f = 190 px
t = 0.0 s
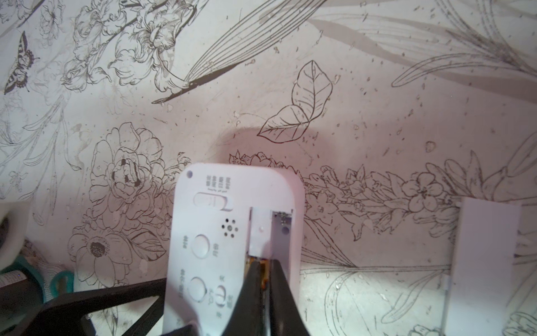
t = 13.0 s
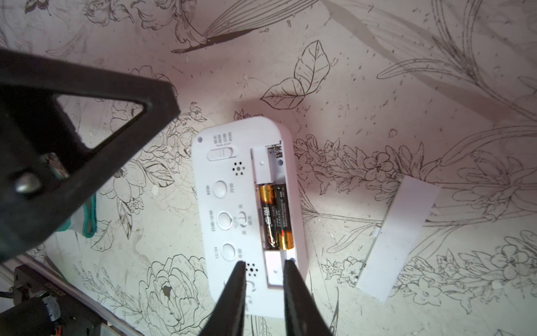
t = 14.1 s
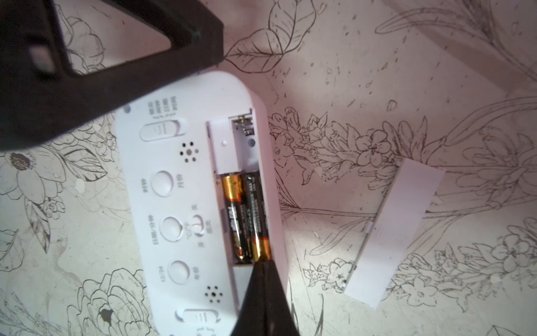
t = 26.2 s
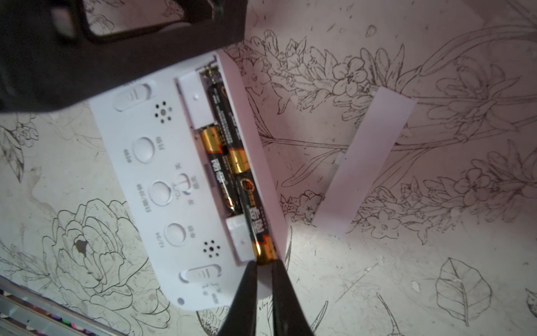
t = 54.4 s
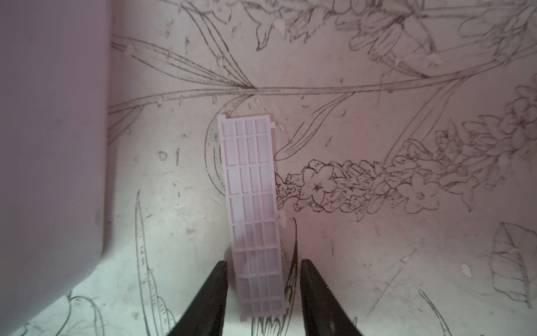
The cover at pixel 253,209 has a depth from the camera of 95 mm.
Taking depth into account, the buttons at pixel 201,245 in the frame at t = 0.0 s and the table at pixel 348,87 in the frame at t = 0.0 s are 136 mm apart.
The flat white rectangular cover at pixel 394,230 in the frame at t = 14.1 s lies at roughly 122 mm from the camera.
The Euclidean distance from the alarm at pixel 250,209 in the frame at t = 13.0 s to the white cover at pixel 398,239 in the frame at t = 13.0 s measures 117 mm.
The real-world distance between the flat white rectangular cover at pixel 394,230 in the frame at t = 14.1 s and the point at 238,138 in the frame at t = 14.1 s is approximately 113 mm.
